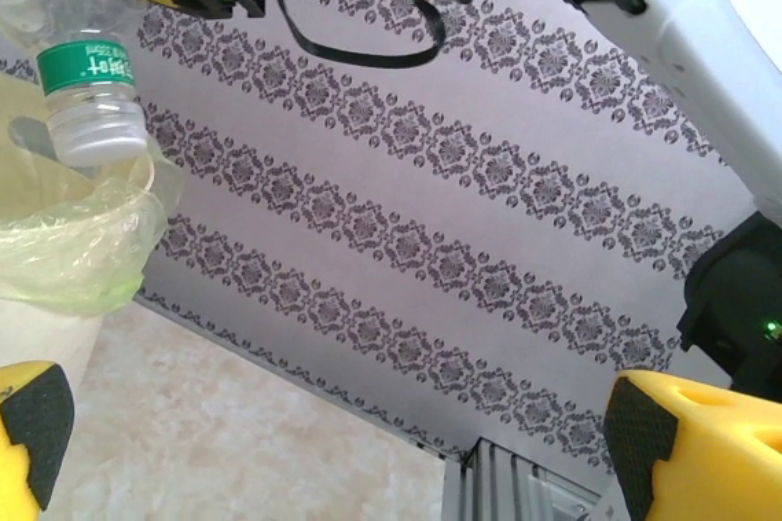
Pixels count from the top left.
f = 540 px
In the gripper's frame, the bottle located at (72, 18) sits relative to its pointing line, up or down, at 4.0 centimetres up.
For alignment with the bottle located at (72, 18), the direction of travel is left.
Only counting the approach direction, the bottle located at (72, 18) is forward of the fingertip plane by 16.7 centimetres.
